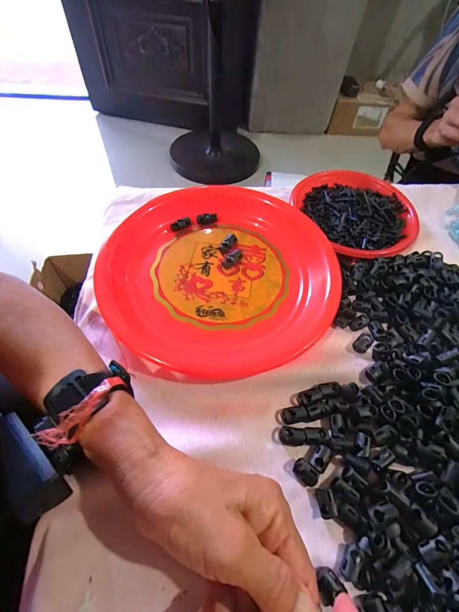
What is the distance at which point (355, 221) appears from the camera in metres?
0.378

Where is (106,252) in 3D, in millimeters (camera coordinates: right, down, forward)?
(-144, -63, 349)

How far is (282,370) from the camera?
0.282 meters

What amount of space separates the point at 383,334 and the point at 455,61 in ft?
2.128

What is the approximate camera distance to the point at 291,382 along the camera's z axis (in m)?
0.279

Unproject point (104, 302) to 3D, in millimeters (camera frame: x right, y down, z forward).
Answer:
(-131, -3, 311)

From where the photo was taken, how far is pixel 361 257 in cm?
35.5

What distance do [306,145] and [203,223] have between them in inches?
53.67

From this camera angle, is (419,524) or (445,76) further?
(445,76)

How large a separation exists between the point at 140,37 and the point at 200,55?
237 mm

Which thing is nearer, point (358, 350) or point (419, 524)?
point (419, 524)

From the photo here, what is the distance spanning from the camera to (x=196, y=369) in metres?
0.281

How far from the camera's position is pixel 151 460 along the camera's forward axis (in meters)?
0.178

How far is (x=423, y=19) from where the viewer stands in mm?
1281

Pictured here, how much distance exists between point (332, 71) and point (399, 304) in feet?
4.812

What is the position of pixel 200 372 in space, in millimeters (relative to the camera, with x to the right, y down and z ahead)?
(-28, 63, 280)

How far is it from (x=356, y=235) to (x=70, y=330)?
0.336 meters

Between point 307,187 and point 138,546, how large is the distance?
0.434 meters

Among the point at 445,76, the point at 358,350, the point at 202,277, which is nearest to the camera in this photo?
the point at 358,350

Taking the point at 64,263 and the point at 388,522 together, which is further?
the point at 64,263

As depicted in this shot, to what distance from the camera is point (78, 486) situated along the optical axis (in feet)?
0.718

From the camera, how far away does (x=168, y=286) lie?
0.329 metres

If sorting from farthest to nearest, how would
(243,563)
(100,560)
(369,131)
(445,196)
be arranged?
(369,131) → (445,196) → (100,560) → (243,563)
